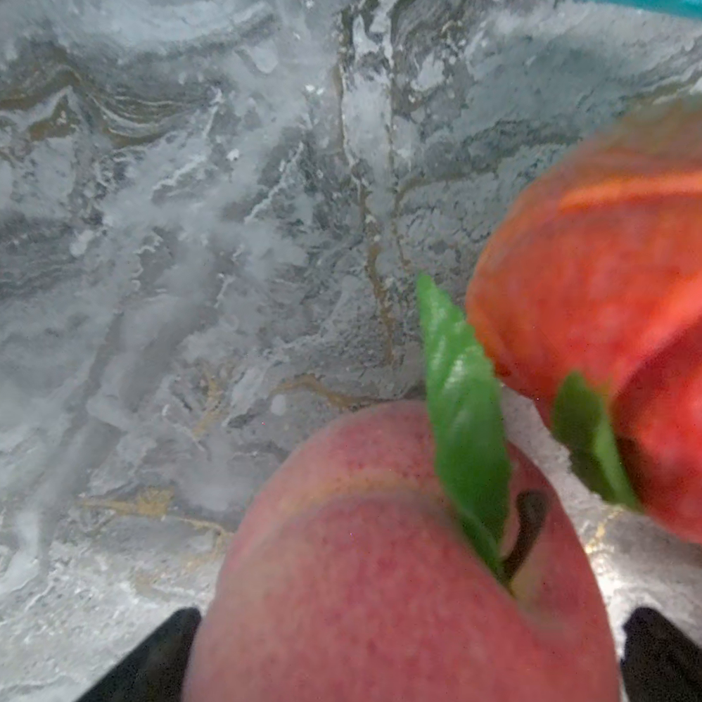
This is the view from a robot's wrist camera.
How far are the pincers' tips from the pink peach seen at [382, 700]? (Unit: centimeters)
3.5
